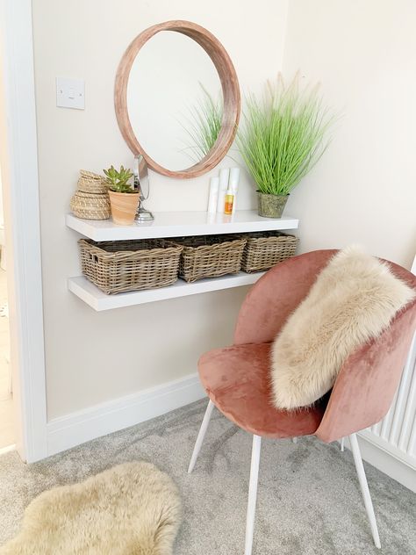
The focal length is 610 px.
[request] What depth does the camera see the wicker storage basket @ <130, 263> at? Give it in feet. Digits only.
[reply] 5.4
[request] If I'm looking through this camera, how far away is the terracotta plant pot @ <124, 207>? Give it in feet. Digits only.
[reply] 5.3
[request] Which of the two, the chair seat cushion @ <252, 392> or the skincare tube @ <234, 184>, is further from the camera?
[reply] skincare tube
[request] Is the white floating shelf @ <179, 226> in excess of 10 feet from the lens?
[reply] no
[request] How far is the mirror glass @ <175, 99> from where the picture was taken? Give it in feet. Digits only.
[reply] 6.0
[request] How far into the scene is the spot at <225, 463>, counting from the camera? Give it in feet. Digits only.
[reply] 6.1
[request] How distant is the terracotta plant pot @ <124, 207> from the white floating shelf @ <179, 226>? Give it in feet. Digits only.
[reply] 0.6
